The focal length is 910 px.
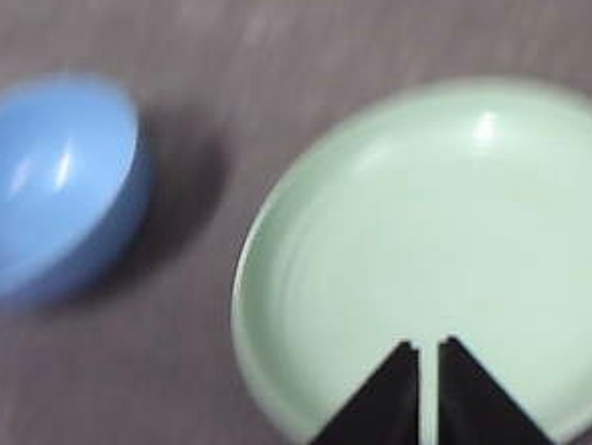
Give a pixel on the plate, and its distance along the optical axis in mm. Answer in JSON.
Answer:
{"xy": [459, 255], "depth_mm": 420}

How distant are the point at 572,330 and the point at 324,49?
24.6 cm

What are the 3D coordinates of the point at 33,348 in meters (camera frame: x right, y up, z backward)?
(-0.129, -0.062, -0.487)

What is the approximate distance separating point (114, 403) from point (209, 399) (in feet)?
0.159

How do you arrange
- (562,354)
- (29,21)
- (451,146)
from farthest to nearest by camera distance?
(29,21) > (451,146) > (562,354)

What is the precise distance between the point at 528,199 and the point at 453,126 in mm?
59

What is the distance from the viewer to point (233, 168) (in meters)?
0.513

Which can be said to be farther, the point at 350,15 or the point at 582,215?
the point at 350,15

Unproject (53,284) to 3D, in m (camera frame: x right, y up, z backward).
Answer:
(-0.113, -0.028, -0.456)

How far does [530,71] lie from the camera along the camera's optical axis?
1.559 ft

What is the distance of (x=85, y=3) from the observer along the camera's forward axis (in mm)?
662

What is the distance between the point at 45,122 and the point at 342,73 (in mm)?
168

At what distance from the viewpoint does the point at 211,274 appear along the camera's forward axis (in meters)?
0.474

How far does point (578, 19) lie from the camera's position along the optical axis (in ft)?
1.588

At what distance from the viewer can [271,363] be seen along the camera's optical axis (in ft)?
1.331

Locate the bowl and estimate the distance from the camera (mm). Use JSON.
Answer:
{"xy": [21, 191], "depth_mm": 537}

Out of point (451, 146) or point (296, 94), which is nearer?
point (451, 146)

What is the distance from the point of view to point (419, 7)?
0.537m

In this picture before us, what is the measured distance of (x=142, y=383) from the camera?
44.9 centimetres
